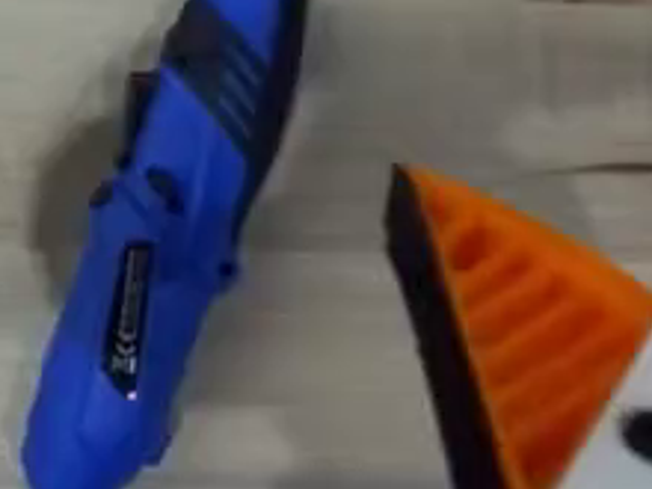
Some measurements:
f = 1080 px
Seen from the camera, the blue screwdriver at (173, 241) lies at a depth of 0.355 m.
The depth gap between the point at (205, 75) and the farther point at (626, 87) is 0.057 m.
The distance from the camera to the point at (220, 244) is 0.364 m.
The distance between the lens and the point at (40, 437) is 0.358 m.
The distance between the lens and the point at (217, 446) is 0.405 m.
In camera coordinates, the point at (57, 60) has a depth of 0.382 m.
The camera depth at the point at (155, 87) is 0.357 m.
